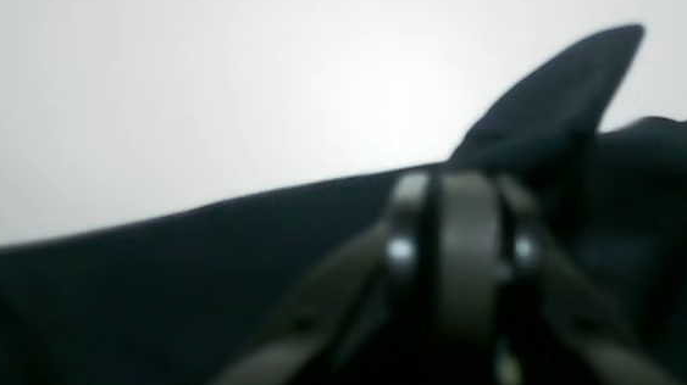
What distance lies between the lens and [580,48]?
22.0cm

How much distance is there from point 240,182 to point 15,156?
0.081 m

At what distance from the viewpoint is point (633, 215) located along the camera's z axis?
0.190m

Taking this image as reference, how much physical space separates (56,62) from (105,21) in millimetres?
23

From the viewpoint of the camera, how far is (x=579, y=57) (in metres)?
0.218

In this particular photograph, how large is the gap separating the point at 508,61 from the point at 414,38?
3.4cm

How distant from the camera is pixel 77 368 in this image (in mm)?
200

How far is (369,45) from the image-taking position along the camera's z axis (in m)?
0.238

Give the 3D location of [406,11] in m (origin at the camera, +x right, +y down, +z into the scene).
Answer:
(0.023, -0.062, 0.239)

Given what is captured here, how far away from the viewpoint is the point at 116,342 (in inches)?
7.96

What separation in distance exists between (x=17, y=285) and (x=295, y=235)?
84 millimetres

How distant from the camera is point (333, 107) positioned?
0.764 feet

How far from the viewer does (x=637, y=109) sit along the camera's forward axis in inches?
8.14

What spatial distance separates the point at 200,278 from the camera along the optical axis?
0.681ft

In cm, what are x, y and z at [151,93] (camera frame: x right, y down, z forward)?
(-6.4, -3.3, 24.9)

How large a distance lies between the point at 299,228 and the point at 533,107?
3.25 inches

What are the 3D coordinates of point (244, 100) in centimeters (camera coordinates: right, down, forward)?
(-3.2, -3.1, 24.1)
